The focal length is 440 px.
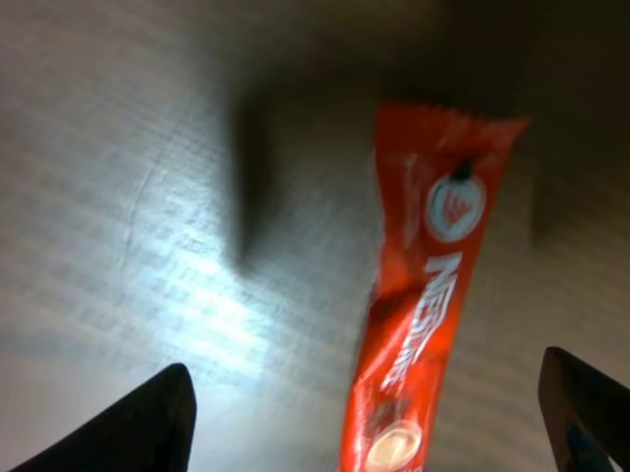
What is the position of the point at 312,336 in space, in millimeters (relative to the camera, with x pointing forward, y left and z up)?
(128, 0, -29)

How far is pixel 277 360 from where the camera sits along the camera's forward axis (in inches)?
5.19

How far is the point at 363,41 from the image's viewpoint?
0.323ft

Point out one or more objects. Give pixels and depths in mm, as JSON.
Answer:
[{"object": "red stick sachet", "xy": [421, 291], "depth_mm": 105}]

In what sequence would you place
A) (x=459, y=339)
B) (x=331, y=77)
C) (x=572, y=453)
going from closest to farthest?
(x=572, y=453), (x=331, y=77), (x=459, y=339)

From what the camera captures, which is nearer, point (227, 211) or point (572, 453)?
point (572, 453)

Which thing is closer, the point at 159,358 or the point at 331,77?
the point at 331,77

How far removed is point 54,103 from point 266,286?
66 mm

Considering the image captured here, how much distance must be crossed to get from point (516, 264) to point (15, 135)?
0.131 m

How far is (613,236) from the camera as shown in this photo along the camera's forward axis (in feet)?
0.378

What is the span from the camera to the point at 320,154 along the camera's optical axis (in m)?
0.108

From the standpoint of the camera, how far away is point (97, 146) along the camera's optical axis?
109mm

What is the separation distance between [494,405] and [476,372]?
0.015 metres

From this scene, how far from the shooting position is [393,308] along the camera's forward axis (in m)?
0.110

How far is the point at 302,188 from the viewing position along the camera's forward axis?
112 millimetres

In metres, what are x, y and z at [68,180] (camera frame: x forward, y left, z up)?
(0.112, 0.060, 0.014)

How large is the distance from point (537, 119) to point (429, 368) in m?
0.073

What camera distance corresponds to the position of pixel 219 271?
12.1 centimetres
